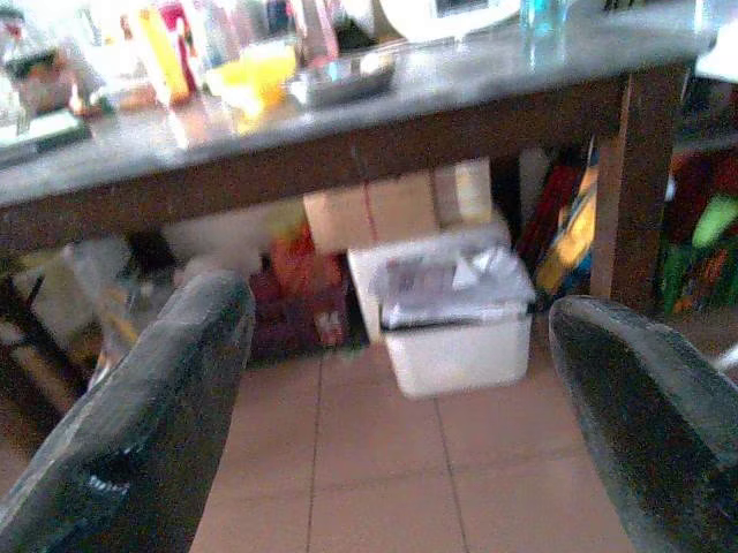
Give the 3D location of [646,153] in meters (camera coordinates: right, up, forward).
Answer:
(0.338, 0.147, 0.571)

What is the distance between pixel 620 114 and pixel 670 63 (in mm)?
67

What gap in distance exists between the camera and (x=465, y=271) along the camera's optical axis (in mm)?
999

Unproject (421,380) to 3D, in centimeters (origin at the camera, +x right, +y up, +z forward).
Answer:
(11.2, -24.2, 105.0)

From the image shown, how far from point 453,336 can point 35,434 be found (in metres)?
0.804

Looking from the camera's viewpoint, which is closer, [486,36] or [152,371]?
[152,371]

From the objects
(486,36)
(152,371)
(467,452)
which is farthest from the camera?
(467,452)

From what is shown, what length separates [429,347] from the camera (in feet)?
3.233

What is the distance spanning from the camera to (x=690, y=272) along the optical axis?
1023 millimetres

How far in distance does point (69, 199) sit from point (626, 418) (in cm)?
64.2

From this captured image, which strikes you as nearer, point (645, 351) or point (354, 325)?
point (645, 351)

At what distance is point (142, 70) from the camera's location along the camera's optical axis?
932 millimetres

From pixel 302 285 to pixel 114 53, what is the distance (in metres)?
0.638

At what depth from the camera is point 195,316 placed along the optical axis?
7.8 centimetres

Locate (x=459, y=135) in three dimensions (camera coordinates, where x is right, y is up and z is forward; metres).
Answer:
(0.104, 0.164, 0.555)

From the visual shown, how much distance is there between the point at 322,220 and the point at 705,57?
0.768 metres

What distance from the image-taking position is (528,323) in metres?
0.970

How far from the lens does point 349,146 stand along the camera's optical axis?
0.559 metres

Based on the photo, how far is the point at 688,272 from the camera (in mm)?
1022

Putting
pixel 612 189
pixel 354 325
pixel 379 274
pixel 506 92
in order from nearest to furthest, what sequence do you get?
pixel 506 92 < pixel 612 189 < pixel 379 274 < pixel 354 325

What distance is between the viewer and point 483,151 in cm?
56.9

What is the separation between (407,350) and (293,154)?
55.8 cm

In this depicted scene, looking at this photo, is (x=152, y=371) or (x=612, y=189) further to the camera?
(x=612, y=189)
